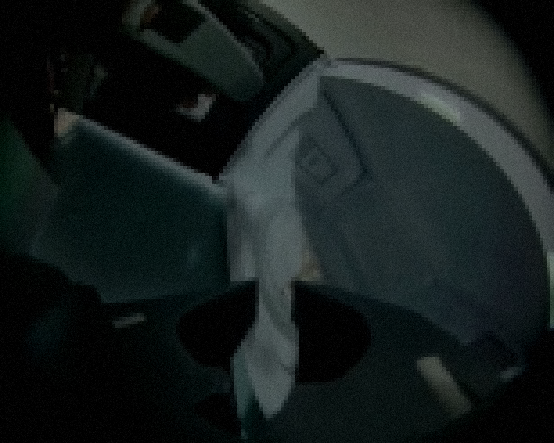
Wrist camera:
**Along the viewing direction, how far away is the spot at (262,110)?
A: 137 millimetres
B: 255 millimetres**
A

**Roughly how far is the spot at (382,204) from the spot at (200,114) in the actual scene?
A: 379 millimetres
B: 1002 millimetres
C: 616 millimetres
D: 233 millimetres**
A

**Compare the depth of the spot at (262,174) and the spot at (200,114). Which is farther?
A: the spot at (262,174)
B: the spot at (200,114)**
A

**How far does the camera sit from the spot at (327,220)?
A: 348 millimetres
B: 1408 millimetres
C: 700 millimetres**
A

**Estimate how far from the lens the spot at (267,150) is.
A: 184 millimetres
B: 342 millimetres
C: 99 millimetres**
A

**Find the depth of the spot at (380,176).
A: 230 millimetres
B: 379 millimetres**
A

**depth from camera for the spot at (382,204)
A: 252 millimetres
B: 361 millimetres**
A

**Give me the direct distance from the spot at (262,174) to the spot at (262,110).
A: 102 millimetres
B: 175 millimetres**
A

